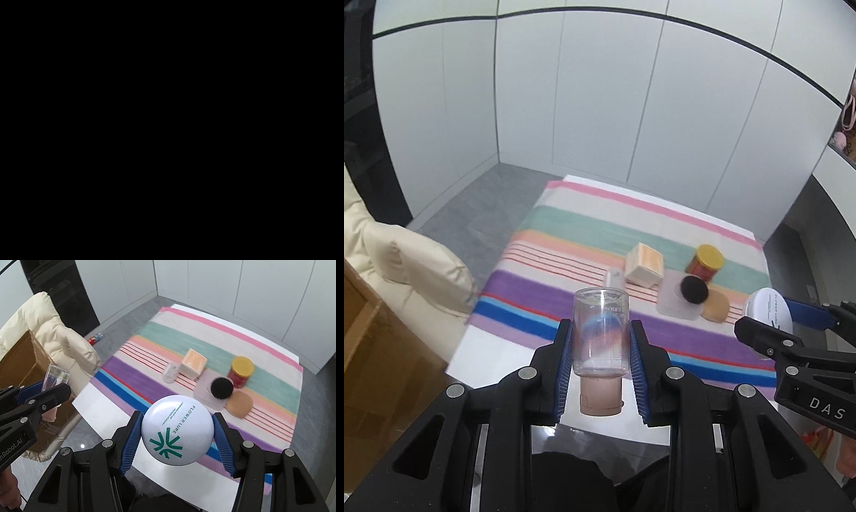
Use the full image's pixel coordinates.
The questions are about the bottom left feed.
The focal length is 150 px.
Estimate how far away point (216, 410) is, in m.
0.33
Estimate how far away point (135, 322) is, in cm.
125.3
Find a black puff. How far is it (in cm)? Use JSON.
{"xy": [221, 388], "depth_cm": 31.8}
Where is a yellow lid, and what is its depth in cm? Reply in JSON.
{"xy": [241, 371], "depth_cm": 31.3}
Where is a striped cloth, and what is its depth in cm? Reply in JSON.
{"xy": [260, 349], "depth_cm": 42.5}
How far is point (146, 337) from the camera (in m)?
0.47
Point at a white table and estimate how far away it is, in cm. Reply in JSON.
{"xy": [195, 497], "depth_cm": 22.7}
